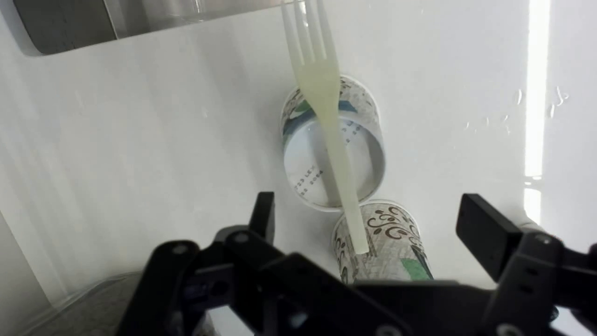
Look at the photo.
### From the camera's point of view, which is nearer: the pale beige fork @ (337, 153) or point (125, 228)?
The pale beige fork @ (337, 153)

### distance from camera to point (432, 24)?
27.5 cm

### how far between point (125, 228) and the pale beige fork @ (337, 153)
26.9 cm

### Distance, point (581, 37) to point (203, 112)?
31.8 cm

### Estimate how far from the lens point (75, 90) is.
30.8 cm

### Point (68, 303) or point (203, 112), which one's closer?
Point (203, 112)

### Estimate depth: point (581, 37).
27.2 cm

